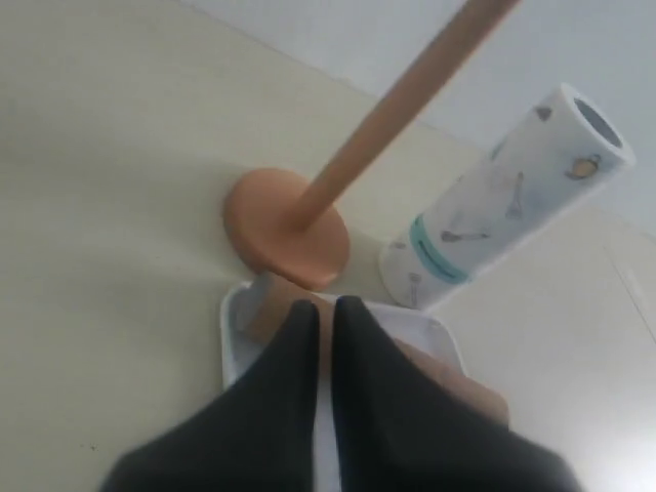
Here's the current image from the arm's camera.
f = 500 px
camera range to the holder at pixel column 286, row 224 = 44.1 centimeters
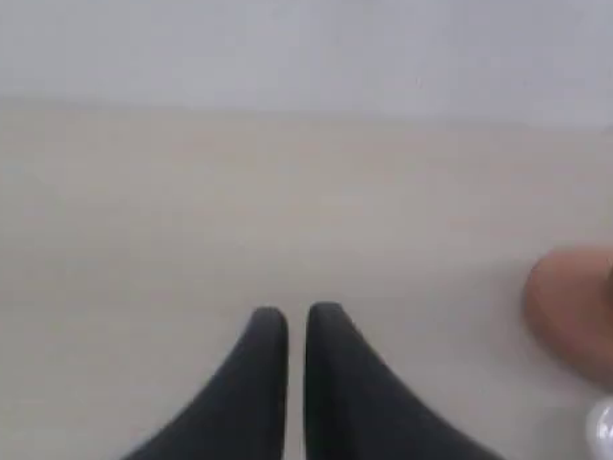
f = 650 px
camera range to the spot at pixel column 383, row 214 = 50.5 centimeters
